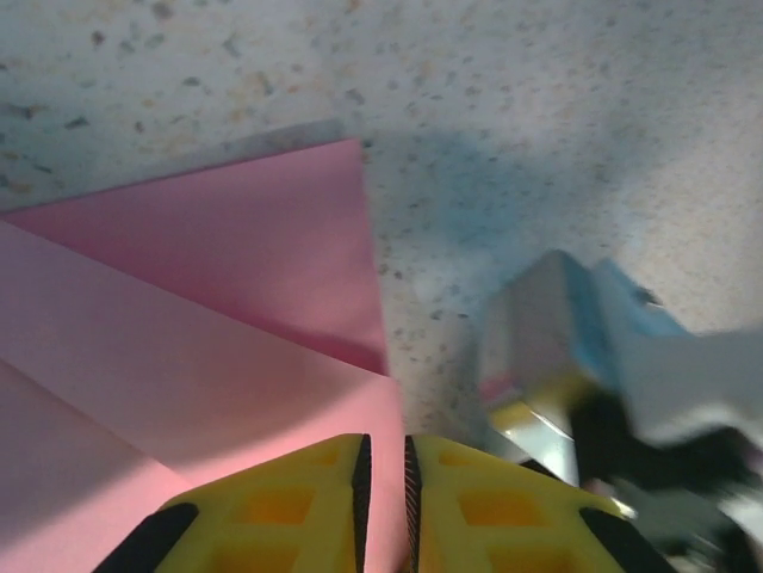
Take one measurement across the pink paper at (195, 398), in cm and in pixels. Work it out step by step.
Actual size ~ 3.3 cm
Endpoints: (164, 463), (235, 320)
Apparent size = sqrt((235 - 164)**2 + (463 - 320)**2) = 160 px
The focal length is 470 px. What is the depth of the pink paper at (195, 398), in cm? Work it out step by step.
Depth = focal length * actual size / apparent size = 470 * 3.3 / 160 = 9.7 cm
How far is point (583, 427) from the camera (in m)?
0.08
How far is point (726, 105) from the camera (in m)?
0.24
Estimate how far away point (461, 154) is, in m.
0.13
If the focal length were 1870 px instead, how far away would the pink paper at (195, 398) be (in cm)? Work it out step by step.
Depth = focal length * actual size / apparent size = 1870 * 3.3 / 160 = 38.6 cm
